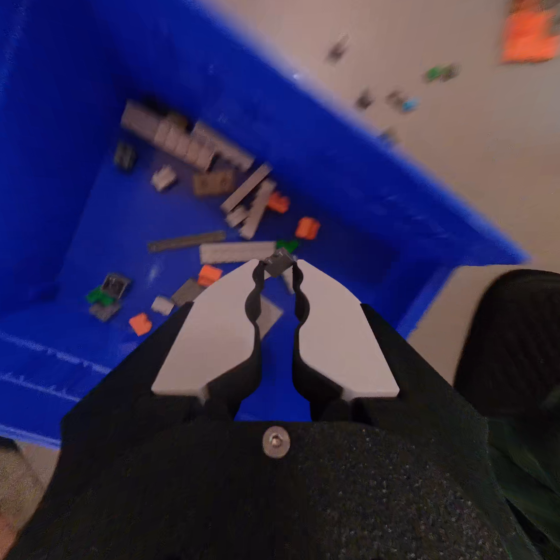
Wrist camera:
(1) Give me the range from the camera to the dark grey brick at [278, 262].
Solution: 5.3 in
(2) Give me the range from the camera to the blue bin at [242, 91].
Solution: 4.7 in
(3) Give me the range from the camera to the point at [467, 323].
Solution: 10.6 in
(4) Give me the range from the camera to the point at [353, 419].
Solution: 2.5 in
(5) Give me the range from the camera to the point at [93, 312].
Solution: 7.7 in
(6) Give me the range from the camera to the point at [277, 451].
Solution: 2.1 in
